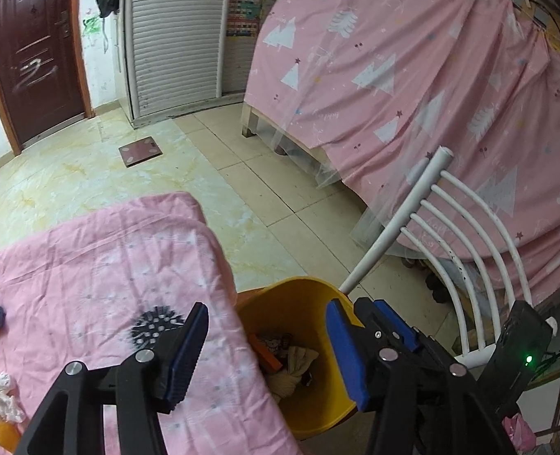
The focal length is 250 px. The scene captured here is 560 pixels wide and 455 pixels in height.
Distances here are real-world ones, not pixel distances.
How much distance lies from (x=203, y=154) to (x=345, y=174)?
0.918m

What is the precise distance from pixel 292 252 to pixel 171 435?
108.8 centimetres

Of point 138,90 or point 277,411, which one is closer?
point 277,411

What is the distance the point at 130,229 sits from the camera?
23.7 centimetres

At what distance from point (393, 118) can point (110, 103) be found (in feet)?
7.709

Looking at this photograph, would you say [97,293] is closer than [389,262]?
Yes

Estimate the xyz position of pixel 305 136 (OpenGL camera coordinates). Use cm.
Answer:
(14.4, 50.2, -131.9)

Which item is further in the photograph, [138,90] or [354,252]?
[138,90]

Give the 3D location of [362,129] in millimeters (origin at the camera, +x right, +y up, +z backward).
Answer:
(394, 469, -1097)

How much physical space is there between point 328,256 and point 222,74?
5.604 feet

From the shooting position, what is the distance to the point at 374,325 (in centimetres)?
17.1

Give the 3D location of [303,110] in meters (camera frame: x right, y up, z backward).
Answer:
(0.131, 0.632, -1.259)

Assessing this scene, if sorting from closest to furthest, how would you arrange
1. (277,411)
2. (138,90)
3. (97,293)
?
1. (277,411)
2. (97,293)
3. (138,90)

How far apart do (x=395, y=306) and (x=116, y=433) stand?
4.161 feet

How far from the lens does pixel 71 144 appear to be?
143.6 centimetres

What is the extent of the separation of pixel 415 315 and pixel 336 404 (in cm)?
103.9

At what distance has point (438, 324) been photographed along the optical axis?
1113mm

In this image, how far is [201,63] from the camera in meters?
1.605

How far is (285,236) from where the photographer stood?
1.261 meters

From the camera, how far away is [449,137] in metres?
0.817

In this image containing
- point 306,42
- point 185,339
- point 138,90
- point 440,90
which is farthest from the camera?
point 138,90

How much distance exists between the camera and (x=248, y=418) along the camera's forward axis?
15.8 cm

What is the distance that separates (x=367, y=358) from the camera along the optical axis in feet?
0.239
